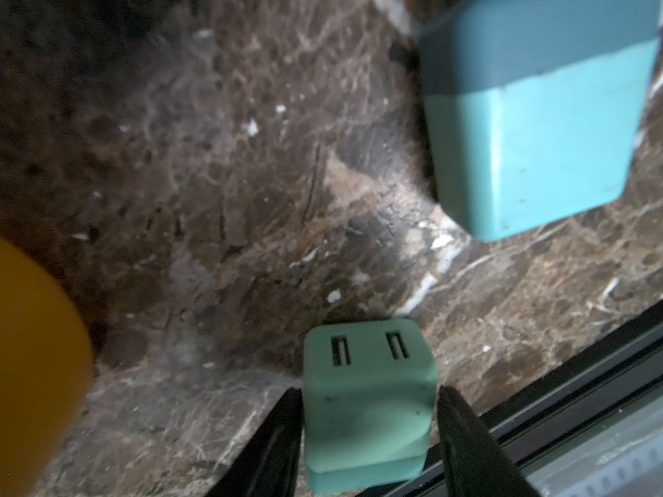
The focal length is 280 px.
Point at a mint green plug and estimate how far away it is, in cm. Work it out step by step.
Location: (369, 363)
Opposite edges: (304, 407), (433, 404)
Size in pixels = √((433 - 304)² + (407 - 404)²) = 129 px
True size ≈ 3.7 cm
Depth = focal length × true size / size in pixels = 280 × 3.7 / 129 = 8.0 cm
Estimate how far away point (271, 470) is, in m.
0.068
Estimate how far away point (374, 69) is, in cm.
6.8
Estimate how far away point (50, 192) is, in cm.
6.5
